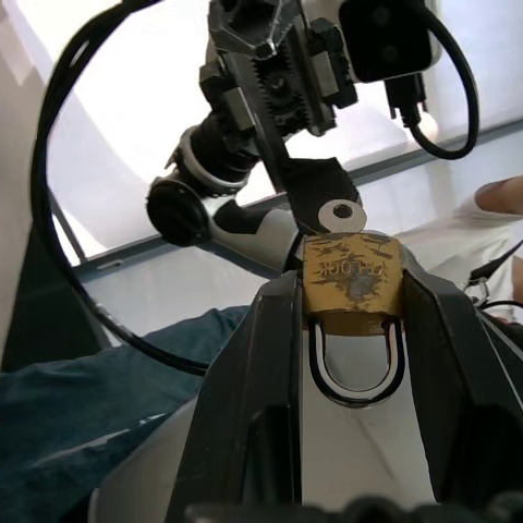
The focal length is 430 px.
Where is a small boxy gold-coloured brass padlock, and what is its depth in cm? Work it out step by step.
Location: (353, 277)
Endpoints: (353, 233), (353, 335)
Size in pixels = 335 - 233 = 102 px
Physical size ≈ 2.5 cm
Depth = focal length · physical size / size in pixels = 430 · 2.5 / 102 = 10.5 cm
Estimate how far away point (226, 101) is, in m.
0.184
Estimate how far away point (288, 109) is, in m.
0.198
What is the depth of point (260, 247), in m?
0.357
